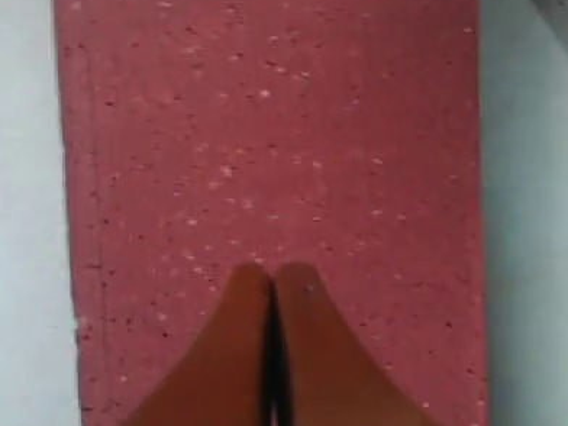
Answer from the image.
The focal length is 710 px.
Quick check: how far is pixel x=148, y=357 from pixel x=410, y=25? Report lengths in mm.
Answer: 121 mm
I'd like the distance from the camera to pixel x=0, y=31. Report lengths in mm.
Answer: 235 mm
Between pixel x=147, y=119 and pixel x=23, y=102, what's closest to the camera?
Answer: pixel x=147, y=119
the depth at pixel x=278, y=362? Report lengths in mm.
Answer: 101 mm
